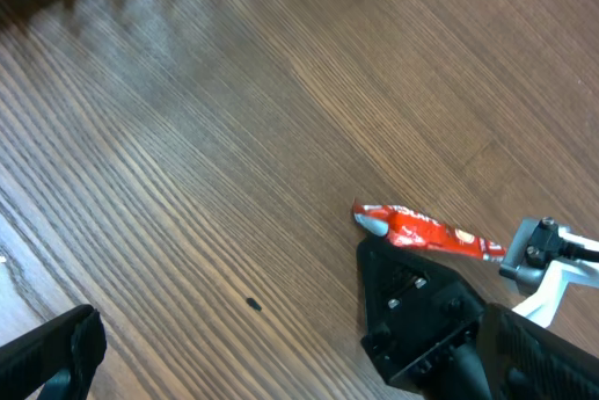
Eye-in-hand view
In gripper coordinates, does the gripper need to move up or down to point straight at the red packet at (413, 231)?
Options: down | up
down
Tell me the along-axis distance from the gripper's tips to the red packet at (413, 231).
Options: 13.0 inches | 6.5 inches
6.5 inches
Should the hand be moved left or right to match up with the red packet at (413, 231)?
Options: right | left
right
